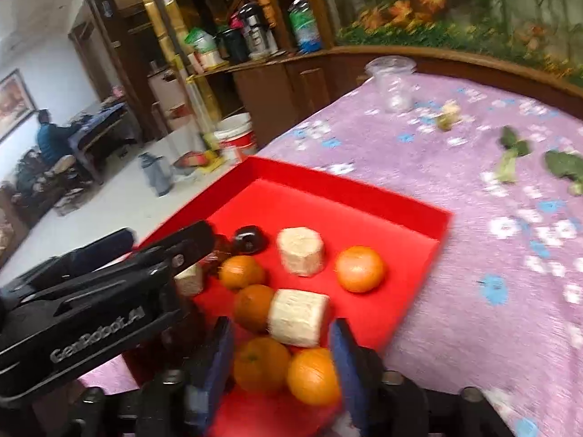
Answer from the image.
**Question:** would the pale chunk @ (297, 312) be more than 2 inches across
Reply YES or NO.
**Answer:** NO

**Question:** The pale chunk @ (297, 312) — depth?
**Answer:** 6.4 inches

**Question:** distance from the pale chunk @ (297, 312) to the red tray @ (255, 434)?
**Answer:** 3.2 inches

**Question:** Checking: how far is the red tray @ (255, 434) from my camera right now?
**Answer:** 5.6 inches

